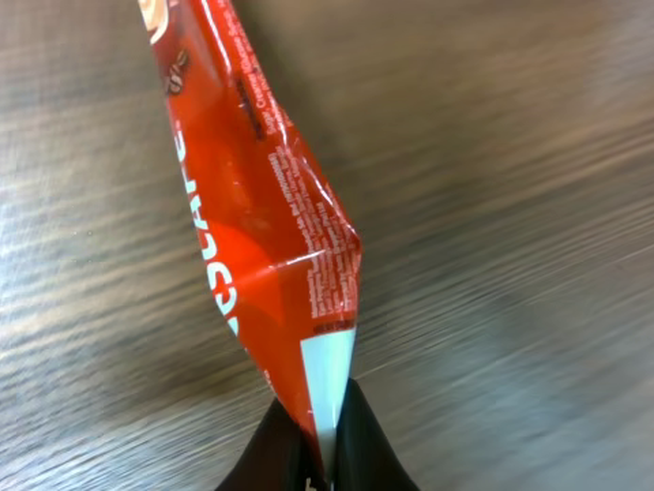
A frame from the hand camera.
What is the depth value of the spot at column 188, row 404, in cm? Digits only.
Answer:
10.6
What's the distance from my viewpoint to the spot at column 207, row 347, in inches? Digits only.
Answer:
4.2
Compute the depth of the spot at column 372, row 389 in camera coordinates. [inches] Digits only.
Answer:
4.8
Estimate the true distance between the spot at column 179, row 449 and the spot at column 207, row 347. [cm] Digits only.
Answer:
2.6
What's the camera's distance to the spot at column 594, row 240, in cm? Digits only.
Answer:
14.2
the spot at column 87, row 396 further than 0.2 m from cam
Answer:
No.
